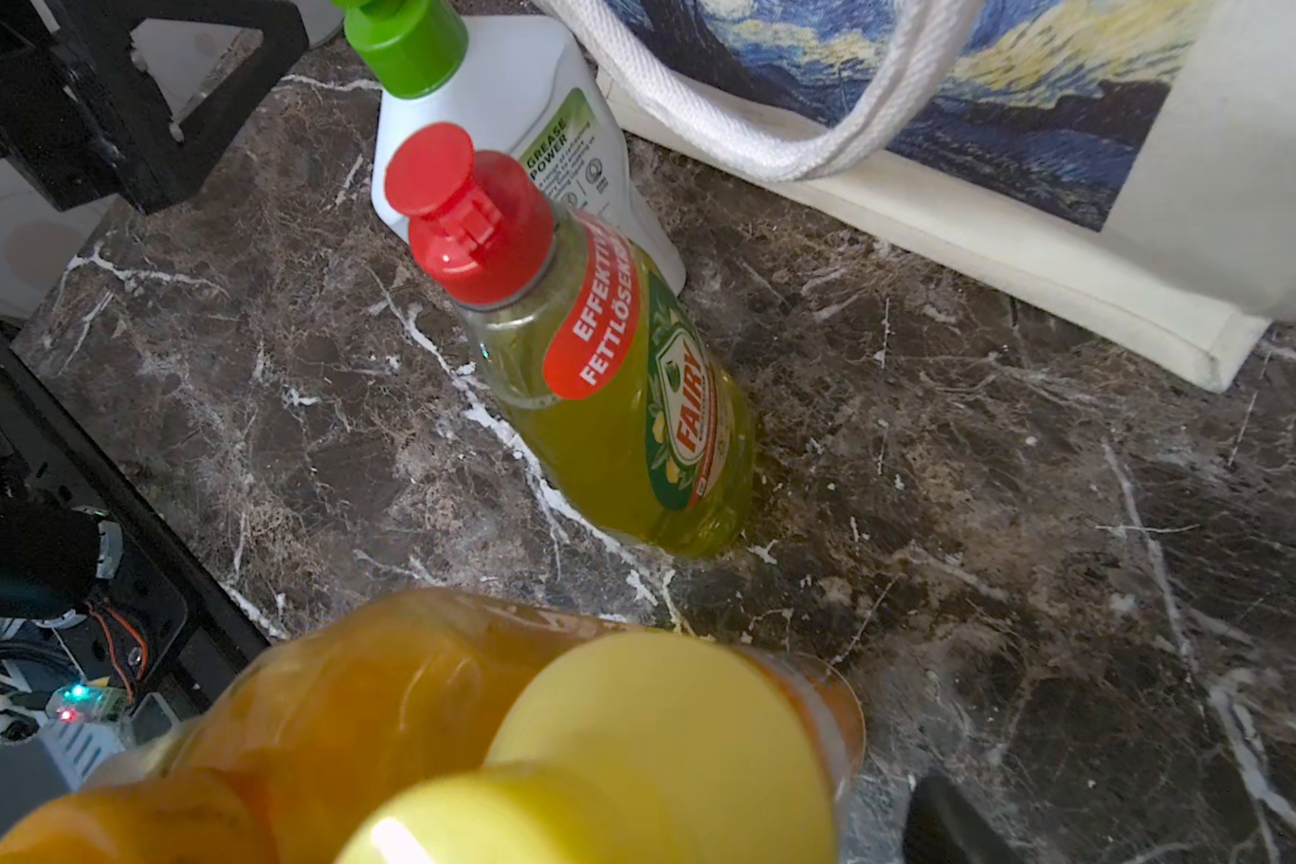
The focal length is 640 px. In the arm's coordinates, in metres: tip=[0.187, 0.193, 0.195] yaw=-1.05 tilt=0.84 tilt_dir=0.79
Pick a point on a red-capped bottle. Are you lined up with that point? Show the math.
Red-capped bottle: pixel (622, 399)
Going straight down, the gripper lands at: (689, 816)
Gap right in the picture ≈ -0.032 m
Gap up in the picture ≈ 0.085 m
Picture right, in the arm's axes = (cos(yaw), sin(yaw)) = (cos(-1.05), sin(-1.05)) = (0.498, -0.867)
Picture up, in the arm's axes = (-sin(yaw), cos(yaw)) = (0.867, 0.498)
Move = gap right · picture right + gap up · picture up = -0.032 · (0.498, -0.867) + 0.085 · (0.867, 0.498) = (0.058, 0.070) m
Target = tip + move = (0.187, 0.193) + (0.058, 0.070) = (0.245, 0.263) m
Length of the move = √(0.058² + 0.070²) = 0.091 m
Lined up (within 0.02 m)? 0.091 ≥ 0.02, so no
